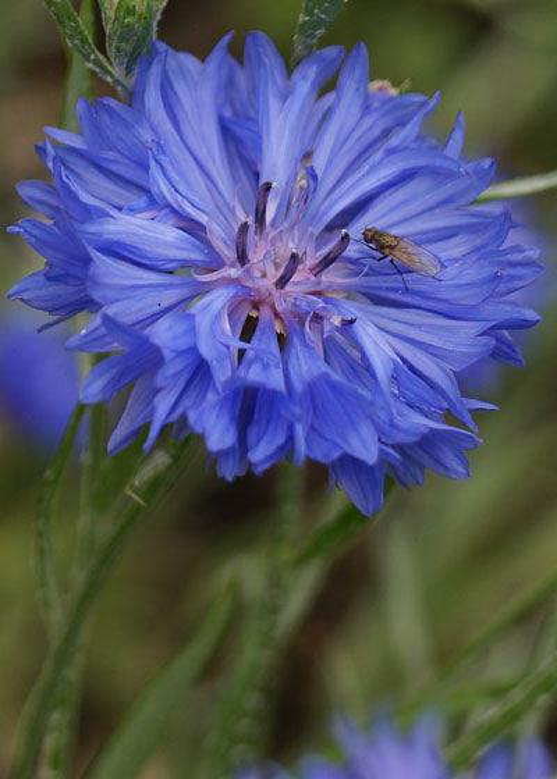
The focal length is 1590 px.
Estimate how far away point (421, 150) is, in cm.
13.3
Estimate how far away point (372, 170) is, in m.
0.135
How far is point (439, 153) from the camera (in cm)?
13.2
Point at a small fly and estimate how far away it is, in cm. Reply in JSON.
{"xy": [403, 252], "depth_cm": 13.2}
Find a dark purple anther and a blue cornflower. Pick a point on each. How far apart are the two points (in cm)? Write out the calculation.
Dark purple anther: pixel (262, 206), depth ≈ 13.7 cm
Blue cornflower: pixel (277, 263), depth ≈ 14.0 cm
Offset in the image plane ≈ 0.5 cm
Depth offset = 14.0 - 13.7 = 0.3 cm
Distance = sqrt(offset in the image plane^2 + depth offset^2) = sqrt(0.5^2 + 0.3^2) = 0.6 cm
